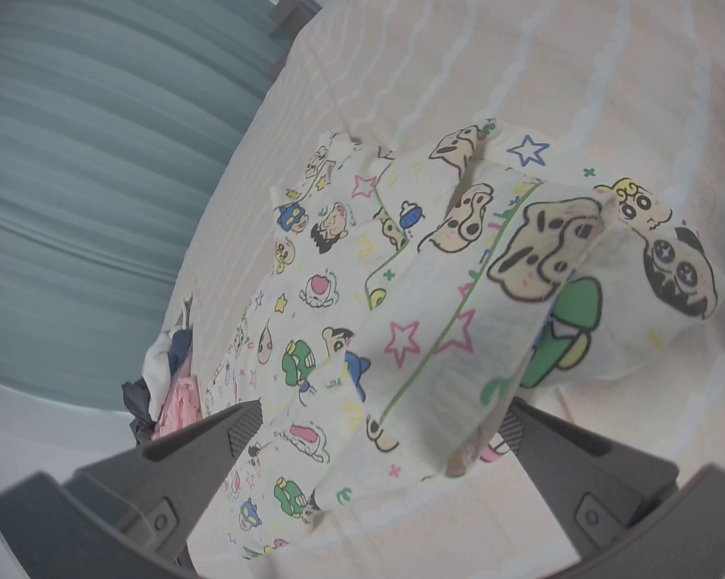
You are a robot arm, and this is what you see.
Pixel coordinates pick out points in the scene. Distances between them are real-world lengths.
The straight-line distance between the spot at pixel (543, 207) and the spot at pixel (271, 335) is 11 inches.
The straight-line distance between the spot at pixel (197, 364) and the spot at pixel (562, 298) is 27 inches.
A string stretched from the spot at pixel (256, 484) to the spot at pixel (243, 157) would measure 35 inches.
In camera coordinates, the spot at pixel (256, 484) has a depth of 10 inches.
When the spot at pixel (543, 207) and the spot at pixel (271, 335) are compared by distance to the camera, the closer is the spot at pixel (543, 207).
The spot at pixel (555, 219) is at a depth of 3 inches.
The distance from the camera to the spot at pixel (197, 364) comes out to 20 inches.
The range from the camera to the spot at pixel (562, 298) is 3 inches.
